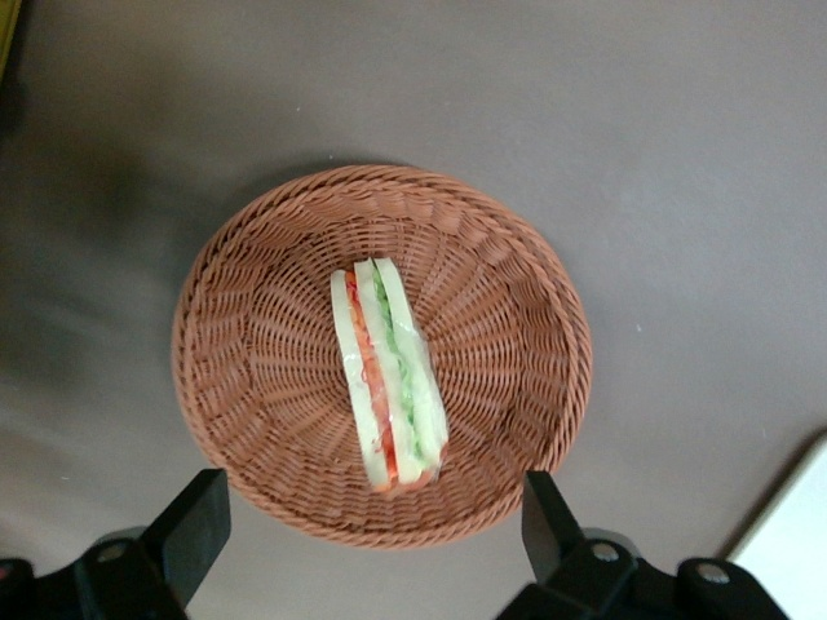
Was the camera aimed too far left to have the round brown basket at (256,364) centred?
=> No.
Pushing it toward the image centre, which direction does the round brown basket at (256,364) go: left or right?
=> Right.
